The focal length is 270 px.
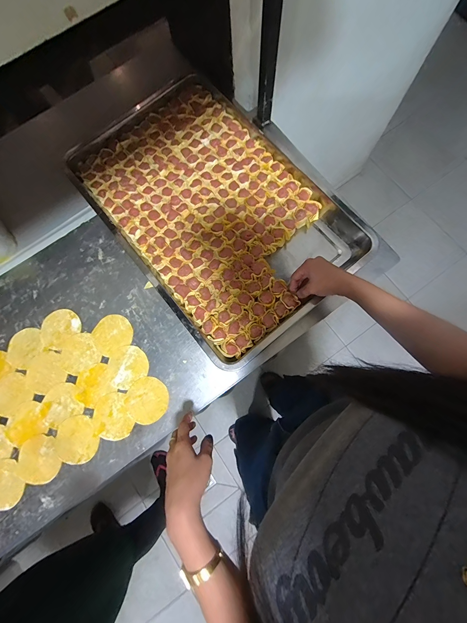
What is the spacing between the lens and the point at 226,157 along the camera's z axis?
0.580m

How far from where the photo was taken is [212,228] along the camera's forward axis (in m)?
0.547

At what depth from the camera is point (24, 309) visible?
0.555 m

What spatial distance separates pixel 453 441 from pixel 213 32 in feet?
2.490

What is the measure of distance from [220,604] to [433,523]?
26.3 cm

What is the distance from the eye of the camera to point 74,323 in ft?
1.813

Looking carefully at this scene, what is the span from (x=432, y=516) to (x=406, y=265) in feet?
4.760

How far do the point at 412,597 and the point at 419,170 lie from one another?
7.193 feet

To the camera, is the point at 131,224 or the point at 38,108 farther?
the point at 38,108

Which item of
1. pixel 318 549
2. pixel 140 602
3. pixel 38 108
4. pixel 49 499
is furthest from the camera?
pixel 38 108

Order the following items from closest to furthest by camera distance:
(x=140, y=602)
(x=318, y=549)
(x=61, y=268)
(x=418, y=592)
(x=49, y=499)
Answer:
(x=418, y=592)
(x=318, y=549)
(x=49, y=499)
(x=61, y=268)
(x=140, y=602)

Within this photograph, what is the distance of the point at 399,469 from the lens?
18.4 centimetres

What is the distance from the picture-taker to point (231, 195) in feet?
1.843

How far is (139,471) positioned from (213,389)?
1.016 m

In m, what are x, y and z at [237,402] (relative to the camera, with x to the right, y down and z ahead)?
(0.021, 0.433, 1.268)

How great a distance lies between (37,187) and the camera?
3.126ft

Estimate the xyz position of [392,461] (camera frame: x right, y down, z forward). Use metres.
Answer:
(0.112, 0.106, 0.189)

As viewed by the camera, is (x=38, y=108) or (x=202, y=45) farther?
(x=38, y=108)

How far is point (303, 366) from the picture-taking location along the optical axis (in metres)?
1.322

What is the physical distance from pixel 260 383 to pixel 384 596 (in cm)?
116.4

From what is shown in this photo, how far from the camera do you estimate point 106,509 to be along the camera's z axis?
117.2cm

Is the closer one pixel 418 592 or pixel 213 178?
pixel 418 592

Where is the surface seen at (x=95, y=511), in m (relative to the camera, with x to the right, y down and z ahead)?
(-0.597, 0.861, 1.153)
